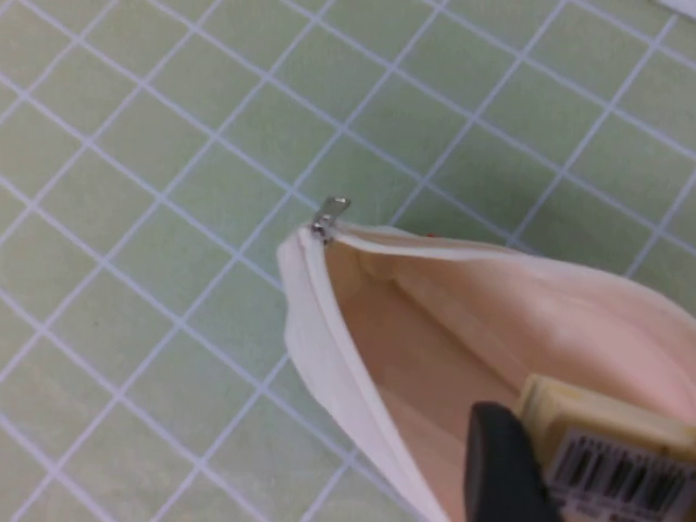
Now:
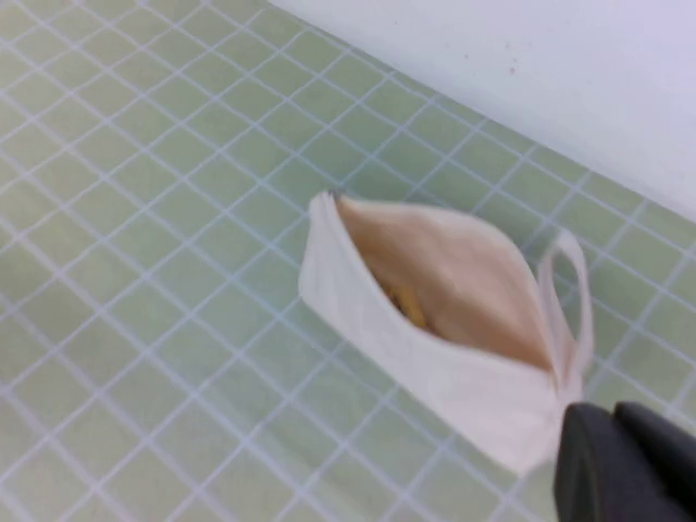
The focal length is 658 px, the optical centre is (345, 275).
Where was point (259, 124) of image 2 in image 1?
[202, 24]
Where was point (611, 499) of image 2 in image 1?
on the gripper
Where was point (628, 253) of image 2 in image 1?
out of view
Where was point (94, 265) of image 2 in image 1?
out of view
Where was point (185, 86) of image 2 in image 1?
out of view
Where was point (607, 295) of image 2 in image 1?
out of view
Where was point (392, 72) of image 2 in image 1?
out of view
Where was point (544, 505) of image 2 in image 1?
out of view
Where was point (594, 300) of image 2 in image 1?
out of view
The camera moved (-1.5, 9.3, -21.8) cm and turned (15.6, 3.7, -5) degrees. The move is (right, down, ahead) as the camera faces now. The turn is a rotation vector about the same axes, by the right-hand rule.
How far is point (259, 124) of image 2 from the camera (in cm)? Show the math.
Same point in image 1: (202, 24)
Lens distortion: small
Corrected for the turn = (202, 24) rotated by (-15.6, -3.7, 5) degrees = (181, 199)
Disparity in x = 181 - 259 = -78 px
Pixels from centre = 181 - 345 = -164 px
Depth = (focal length * move right - pixels from centre * move ahead) / disparity = (658 * (-1.5) - (-164) * (-21.8)) / (-78) = (-987 - 3575.2) / (-78) = -4562.2 / (-78) = 58.5 cm
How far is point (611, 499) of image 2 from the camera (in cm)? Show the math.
Same point in image 1: it moves with the camera, so can't triangulate
Depth ≈ 8.5 cm
